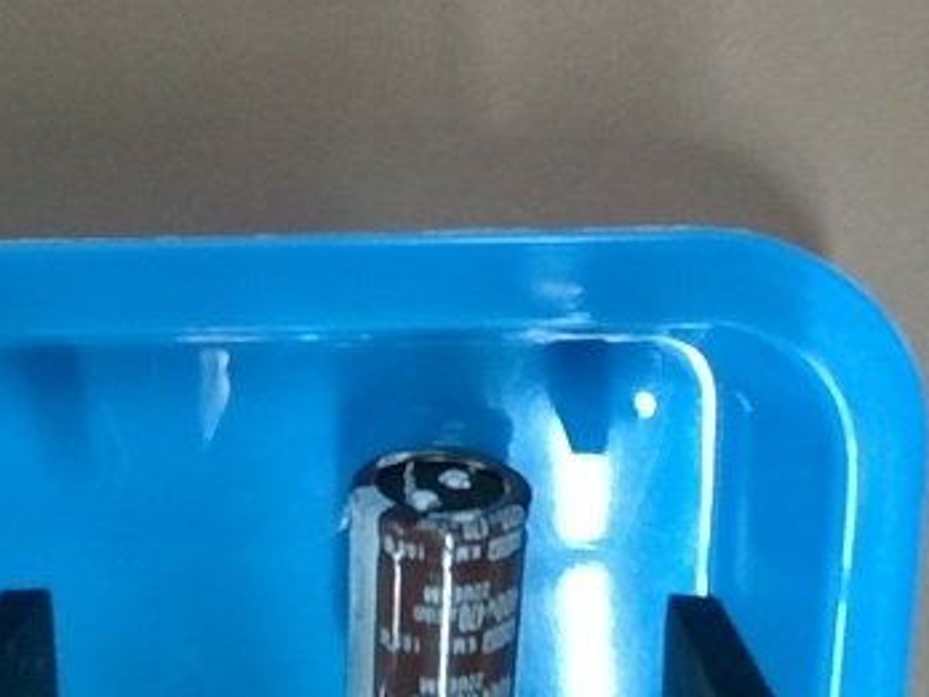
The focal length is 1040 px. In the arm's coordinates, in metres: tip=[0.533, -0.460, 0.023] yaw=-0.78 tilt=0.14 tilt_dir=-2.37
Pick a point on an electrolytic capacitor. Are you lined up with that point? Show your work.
Electrolytic capacitor: at (431, 607)
Going straight down, the gripper lands at: (360, 649)
Error right in the image: about 0.011 m
Error up in the image: about 0.008 m
Image right, in the arm's axes = (cos(yaw), sin(yaw)) = (cos(-0.78), sin(-0.78)) = (0.711, -0.703)
Image up, in the arm's axes = (-sin(yaw), cos(yaw)) = (0.703, 0.711)
Move = error right * image right + error up * image up = 0.011 * (0.711, -0.703) + 0.008 * (0.703, 0.711) = (0.013, -0.002) m
New position = tip + move = (0.533, -0.460) + (0.013, -0.002) = (0.546, -0.462) m
Distance to move = sqrt(0.013^2 + (-0.002)^2) = 0.013 m
Lined up (within 0.02 m)? 0.013 < 0.02, so yes
